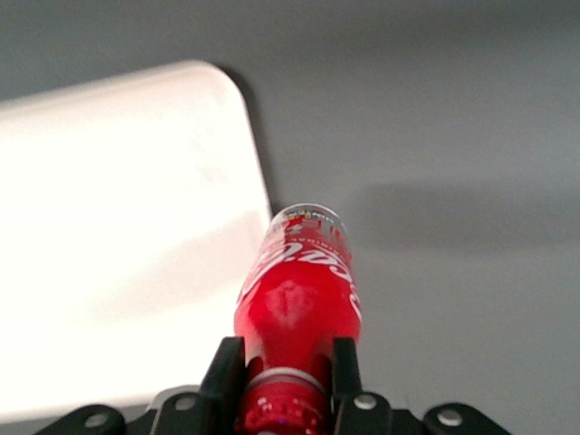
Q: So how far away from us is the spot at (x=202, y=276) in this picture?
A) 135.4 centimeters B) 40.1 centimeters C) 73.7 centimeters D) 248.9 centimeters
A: B)
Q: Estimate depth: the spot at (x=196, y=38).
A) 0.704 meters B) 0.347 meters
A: B)
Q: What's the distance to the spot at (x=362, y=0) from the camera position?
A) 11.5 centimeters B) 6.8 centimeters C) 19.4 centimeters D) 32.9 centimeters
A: D)
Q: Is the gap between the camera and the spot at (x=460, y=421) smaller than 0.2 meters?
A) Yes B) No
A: A)
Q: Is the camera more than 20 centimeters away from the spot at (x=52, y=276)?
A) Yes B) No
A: A)
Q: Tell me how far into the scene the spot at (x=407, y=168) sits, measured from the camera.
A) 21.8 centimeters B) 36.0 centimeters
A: B)
